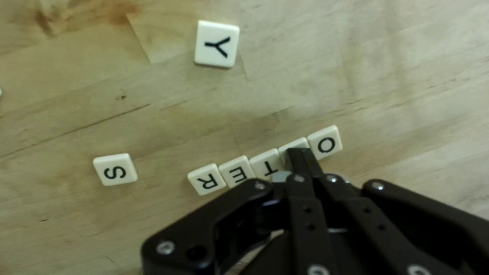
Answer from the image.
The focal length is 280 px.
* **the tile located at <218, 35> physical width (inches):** 0.7
